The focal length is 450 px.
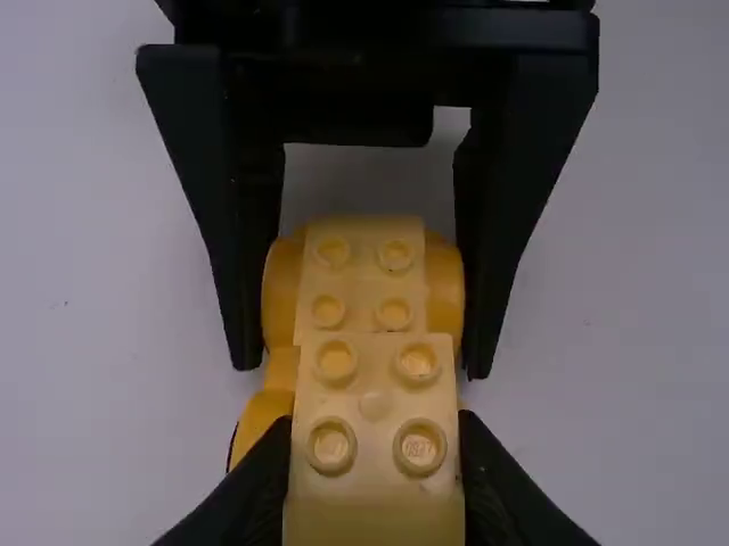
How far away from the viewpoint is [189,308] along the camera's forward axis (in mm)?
151

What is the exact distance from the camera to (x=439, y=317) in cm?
11.2

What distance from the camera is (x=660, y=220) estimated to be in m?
0.172

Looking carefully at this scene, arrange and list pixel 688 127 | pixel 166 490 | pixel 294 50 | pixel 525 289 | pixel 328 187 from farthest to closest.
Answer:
1. pixel 688 127
2. pixel 328 187
3. pixel 525 289
4. pixel 166 490
5. pixel 294 50

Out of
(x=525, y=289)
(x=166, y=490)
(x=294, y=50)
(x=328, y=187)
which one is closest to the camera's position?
(x=294, y=50)

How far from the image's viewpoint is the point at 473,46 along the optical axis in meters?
0.092

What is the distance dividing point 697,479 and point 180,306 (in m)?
0.169

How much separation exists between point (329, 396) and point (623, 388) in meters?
0.103

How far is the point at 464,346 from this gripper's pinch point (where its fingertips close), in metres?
0.041

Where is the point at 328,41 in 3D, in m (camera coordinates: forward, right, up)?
(0.092, -0.010, 0.049)

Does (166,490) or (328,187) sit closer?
(166,490)

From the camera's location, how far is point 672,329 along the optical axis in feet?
0.494

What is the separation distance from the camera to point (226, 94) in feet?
0.308

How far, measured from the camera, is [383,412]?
0.086m

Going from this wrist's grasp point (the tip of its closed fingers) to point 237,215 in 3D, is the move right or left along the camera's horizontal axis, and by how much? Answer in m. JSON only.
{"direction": "left", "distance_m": 0.033}

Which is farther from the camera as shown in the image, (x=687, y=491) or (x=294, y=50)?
(x=687, y=491)

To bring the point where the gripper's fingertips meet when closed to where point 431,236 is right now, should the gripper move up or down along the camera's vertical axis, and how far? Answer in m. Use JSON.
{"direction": "up", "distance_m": 0.046}

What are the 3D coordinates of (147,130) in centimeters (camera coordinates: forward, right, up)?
(19.1, -9.8, 6.4)

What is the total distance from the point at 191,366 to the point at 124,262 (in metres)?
0.050

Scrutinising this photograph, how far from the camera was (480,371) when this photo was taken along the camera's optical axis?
12.2cm

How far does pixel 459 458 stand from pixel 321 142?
9.8cm

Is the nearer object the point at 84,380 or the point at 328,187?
the point at 84,380

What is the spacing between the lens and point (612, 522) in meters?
0.122

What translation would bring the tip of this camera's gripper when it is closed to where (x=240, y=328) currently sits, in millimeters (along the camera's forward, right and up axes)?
(22, -36, 21)

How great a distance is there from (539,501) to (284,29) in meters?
0.098

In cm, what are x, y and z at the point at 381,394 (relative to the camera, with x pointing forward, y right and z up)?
(8.8, 0.1, -2.3)
